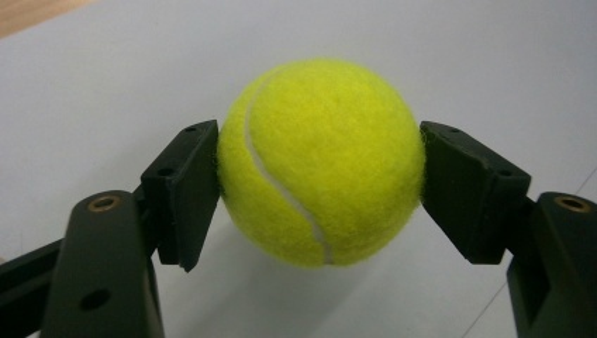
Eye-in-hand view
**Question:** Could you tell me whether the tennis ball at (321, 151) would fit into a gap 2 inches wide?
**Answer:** no

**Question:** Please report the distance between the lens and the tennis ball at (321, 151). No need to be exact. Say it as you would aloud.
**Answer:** three inches

